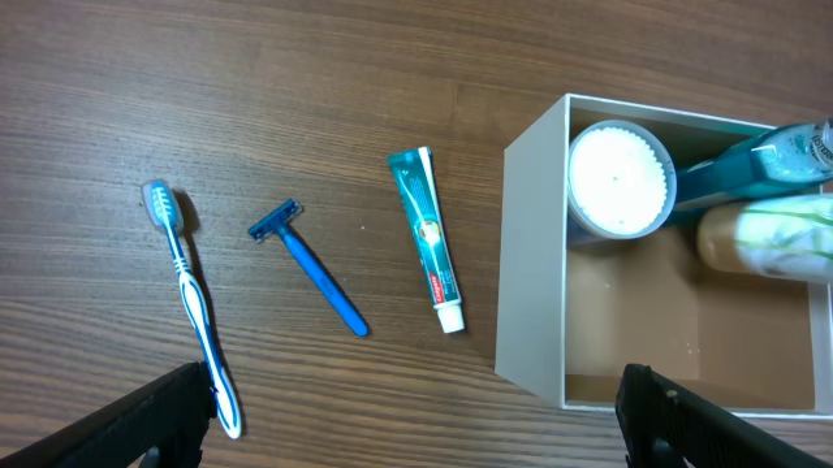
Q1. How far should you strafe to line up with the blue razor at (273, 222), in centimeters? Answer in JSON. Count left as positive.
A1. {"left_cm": 10.3}

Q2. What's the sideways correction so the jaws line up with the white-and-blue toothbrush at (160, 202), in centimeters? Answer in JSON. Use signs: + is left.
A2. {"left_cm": 17.3}

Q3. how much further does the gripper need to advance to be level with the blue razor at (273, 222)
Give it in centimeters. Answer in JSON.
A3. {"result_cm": 20.7}

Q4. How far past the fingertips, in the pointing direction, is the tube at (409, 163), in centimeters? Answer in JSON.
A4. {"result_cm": 25.2}

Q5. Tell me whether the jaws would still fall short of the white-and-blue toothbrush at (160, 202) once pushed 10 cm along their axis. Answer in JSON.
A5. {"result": true}

